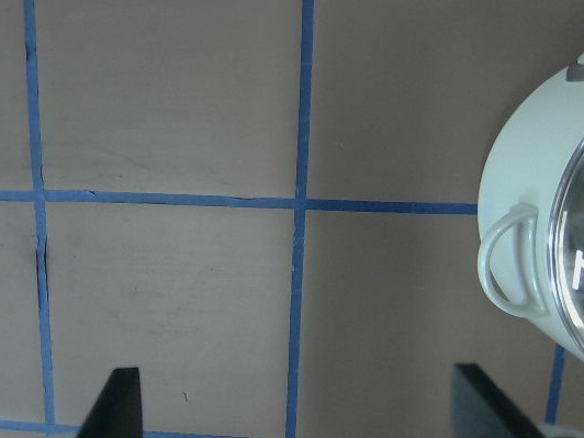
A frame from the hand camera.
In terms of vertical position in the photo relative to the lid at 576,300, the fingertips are further down.
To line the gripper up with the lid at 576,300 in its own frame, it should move 19.5 centimeters right and 2.7 centimeters down.
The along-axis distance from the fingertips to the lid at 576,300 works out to 16.1 centimeters.
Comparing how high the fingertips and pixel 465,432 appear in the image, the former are higher.
